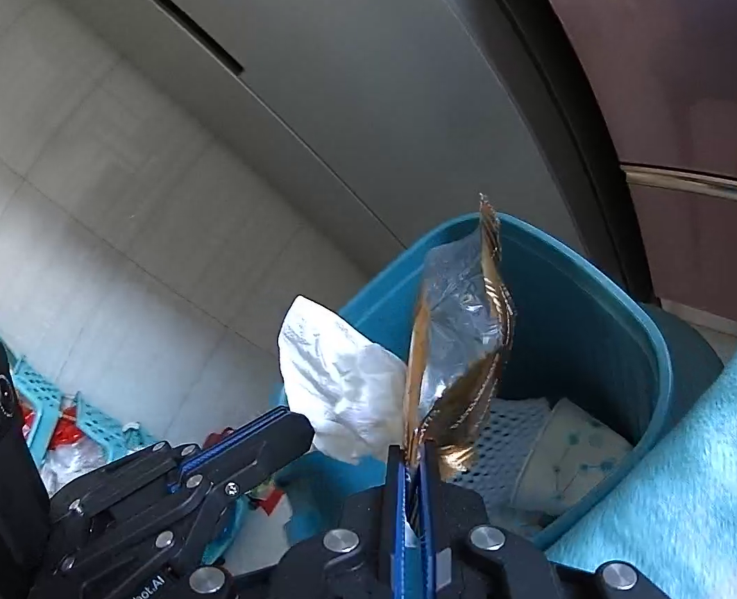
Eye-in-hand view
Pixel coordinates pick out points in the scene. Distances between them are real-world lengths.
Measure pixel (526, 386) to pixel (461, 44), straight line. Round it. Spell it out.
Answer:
thirty-six centimetres
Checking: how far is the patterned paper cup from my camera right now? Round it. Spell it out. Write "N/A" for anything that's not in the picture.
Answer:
twenty-five centimetres
